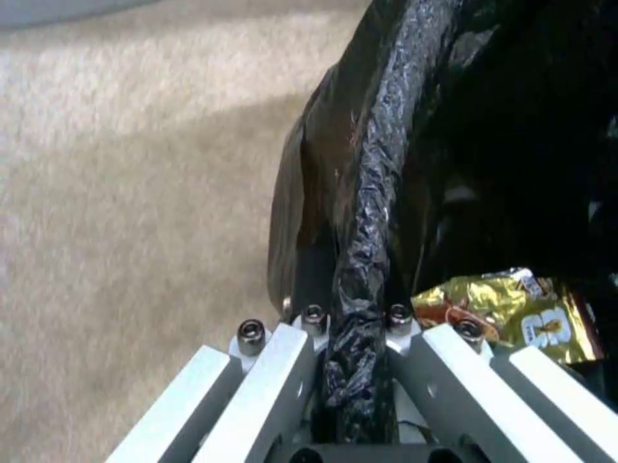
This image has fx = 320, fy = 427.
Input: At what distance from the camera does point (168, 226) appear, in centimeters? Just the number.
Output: 34.6
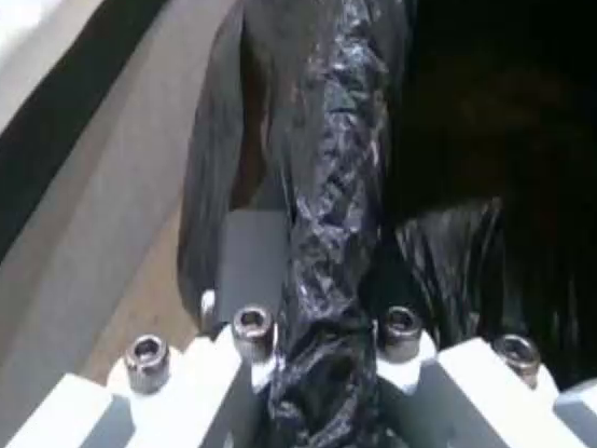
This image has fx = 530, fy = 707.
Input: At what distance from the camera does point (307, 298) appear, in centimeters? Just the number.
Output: 9.4
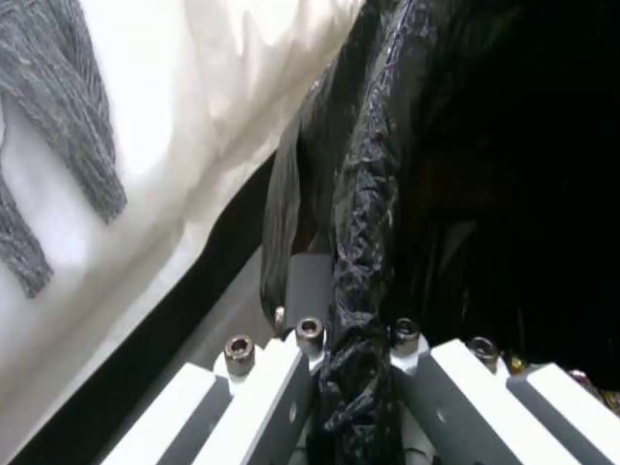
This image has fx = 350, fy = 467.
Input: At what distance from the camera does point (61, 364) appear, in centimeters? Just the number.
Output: 21.3
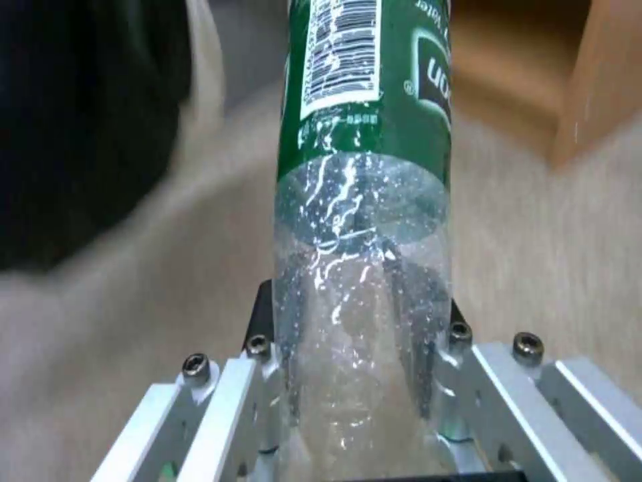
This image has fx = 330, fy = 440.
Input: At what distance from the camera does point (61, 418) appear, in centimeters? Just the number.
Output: 33.0
